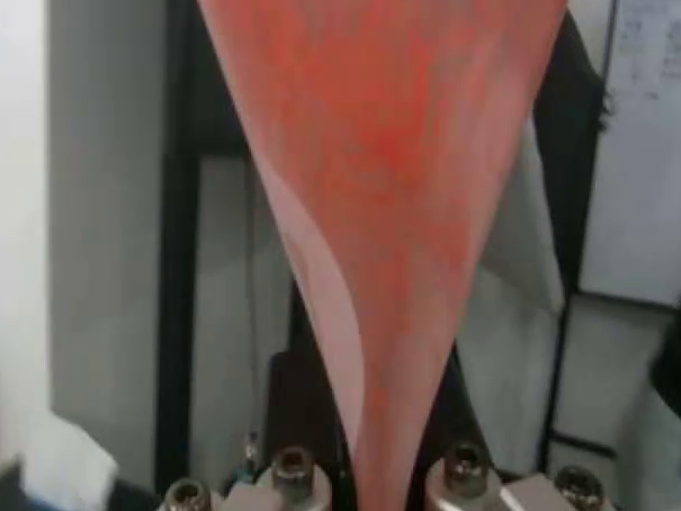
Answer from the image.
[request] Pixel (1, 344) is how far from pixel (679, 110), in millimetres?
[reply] 2284 millimetres or so.
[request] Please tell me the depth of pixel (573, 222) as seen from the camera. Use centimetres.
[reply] Roughly 183.6 centimetres from the viewpoint.
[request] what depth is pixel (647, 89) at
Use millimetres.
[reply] Approximately 2115 millimetres.
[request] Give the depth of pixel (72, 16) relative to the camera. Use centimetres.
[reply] About 63.9 centimetres.
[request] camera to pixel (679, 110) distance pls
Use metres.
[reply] The depth is 2.121 metres.
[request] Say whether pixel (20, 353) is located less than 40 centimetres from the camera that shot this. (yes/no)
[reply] No
